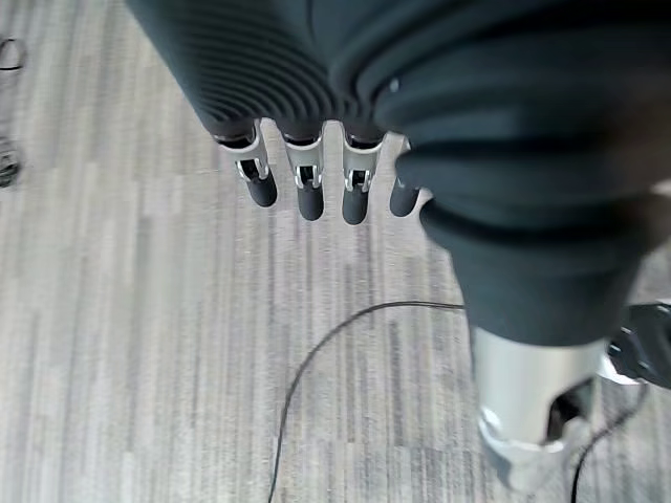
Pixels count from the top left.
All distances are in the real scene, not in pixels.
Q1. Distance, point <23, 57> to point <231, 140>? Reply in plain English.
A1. I get 97.8 centimetres.

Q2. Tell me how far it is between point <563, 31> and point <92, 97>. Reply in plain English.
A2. Close to 83.6 centimetres.

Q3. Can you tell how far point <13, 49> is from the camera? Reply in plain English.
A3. Around 70.5 centimetres.

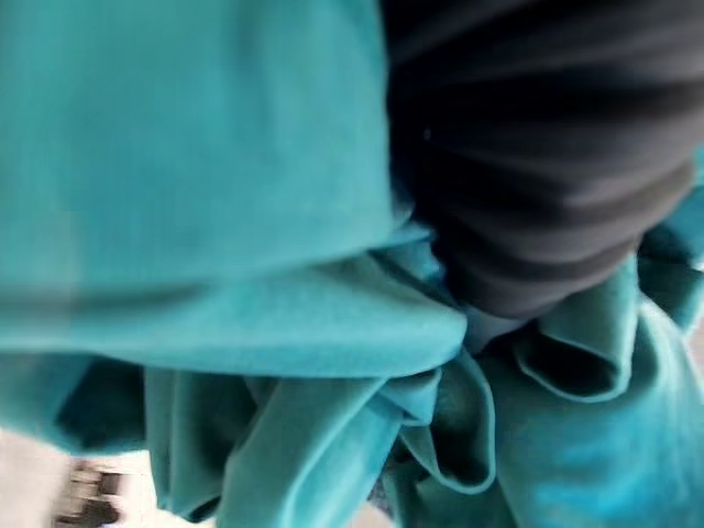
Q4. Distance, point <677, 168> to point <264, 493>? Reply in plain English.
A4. I get 10.9 centimetres.

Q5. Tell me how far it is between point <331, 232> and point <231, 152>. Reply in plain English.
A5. Close to 2.1 centimetres.

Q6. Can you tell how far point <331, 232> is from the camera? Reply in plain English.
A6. Around 6.5 centimetres.

